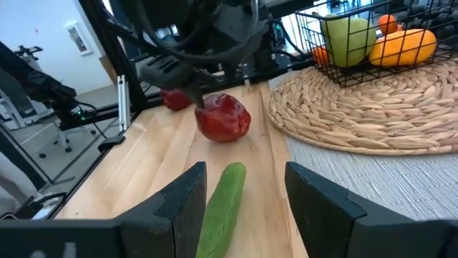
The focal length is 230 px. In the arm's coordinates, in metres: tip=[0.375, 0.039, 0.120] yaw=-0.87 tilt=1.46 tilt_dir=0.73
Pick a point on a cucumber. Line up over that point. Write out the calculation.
Cucumber: pixel (222, 204)
Spot straight below the gripper: below the picture
Gap right in the picture ~ -0.043 m
Gap up in the picture ~ 0.084 m
Picture right, in the arm's axes = (cos(yaw), sin(yaw)) = (cos(-0.87), sin(-0.87)) = (0.645, -0.764)
Picture up, in the arm's axes = (-sin(yaw), cos(yaw)) = (0.764, 0.645)
Move = gap right * picture right + gap up * picture up = -0.043 * (0.645, -0.764) + 0.084 * (0.764, 0.645) = (0.036, 0.087) m
Goal = tip + move = (0.375, 0.039) + (0.036, 0.087) = (0.411, 0.126) m
Distance to move = sqrt(0.036**2 + 0.087**2) = 0.094 m
Lined up before moving (within 0.02 m)? 0.094 >= 0.02, so no
